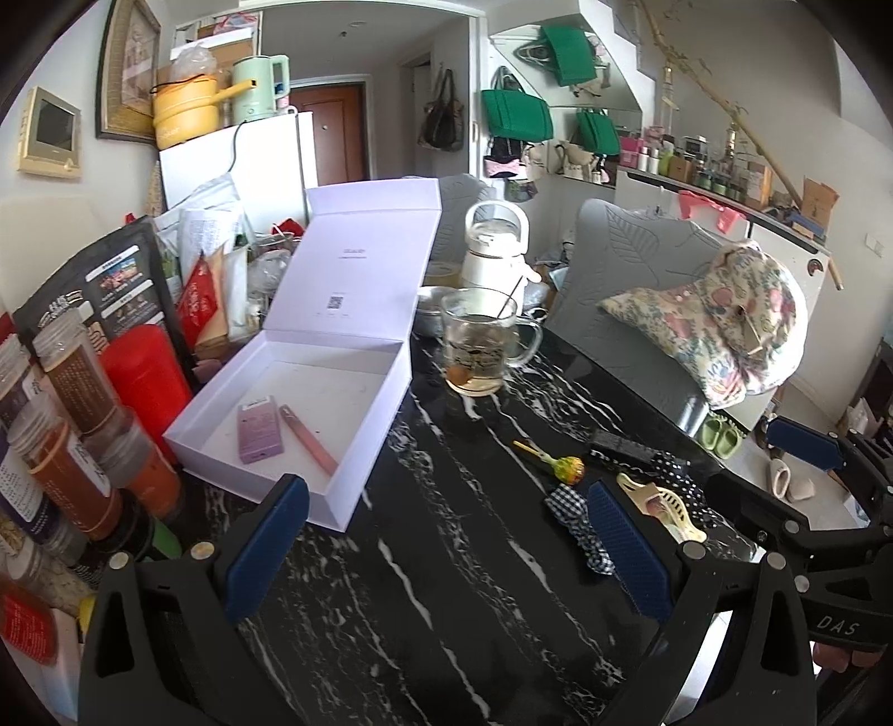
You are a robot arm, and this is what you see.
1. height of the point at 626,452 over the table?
21mm
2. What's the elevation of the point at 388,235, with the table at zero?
154mm
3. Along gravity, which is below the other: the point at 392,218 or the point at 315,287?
the point at 315,287
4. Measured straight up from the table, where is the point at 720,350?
68mm
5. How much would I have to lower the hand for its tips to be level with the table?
168mm
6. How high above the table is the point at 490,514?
0mm
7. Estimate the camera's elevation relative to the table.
276mm
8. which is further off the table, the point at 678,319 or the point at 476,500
the point at 678,319
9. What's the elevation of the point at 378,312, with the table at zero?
82mm
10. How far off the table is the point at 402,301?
91mm
